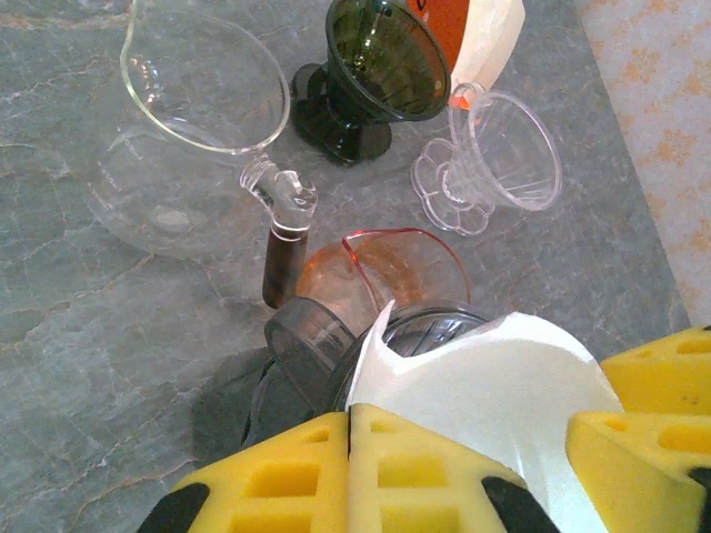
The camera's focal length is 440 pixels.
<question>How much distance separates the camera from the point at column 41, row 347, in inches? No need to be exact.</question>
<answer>It's about 9in away.</answer>
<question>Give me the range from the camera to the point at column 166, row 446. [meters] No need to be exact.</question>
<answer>The depth is 0.24m.</answer>
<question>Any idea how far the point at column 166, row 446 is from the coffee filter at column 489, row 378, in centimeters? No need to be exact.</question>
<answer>Roughly 20cm in a straight line.</answer>
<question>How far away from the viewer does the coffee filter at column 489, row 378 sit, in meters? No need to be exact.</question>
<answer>About 0.12m.</answer>
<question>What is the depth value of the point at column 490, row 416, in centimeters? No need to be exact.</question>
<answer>Approximately 12cm.</answer>
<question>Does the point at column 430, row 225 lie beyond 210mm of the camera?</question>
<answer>yep</answer>
